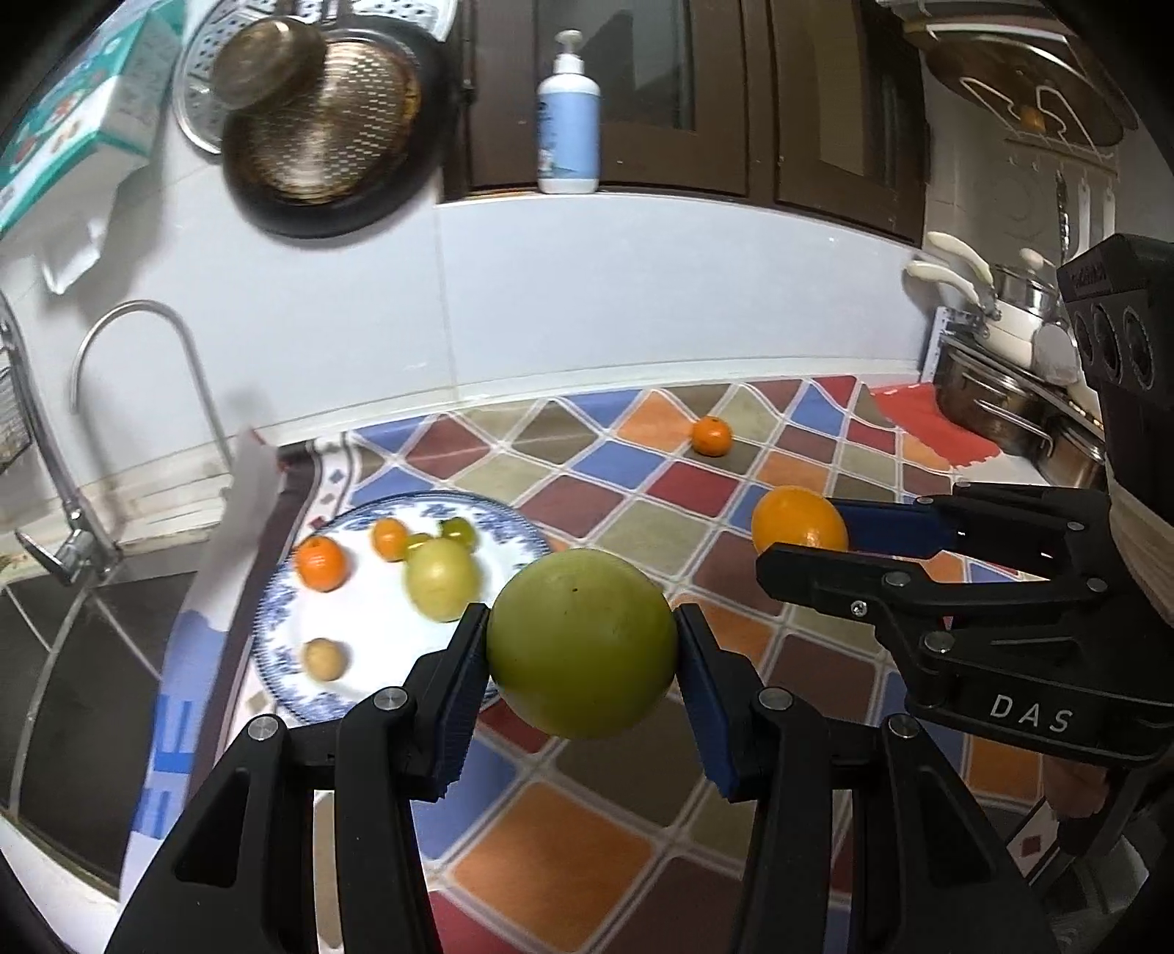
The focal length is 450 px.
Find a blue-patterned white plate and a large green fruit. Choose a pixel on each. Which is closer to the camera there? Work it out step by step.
Blue-patterned white plate: pixel (368, 614), depth ≈ 27.0 cm
Large green fruit: pixel (580, 641), depth ≈ 9.3 cm
Compare the depths: 9.3 < 27.0
Closer: large green fruit
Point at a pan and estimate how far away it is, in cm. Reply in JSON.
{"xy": [323, 164], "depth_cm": 24.5}
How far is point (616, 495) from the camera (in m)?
0.382
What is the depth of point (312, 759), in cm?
6.1
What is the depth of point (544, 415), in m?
0.448
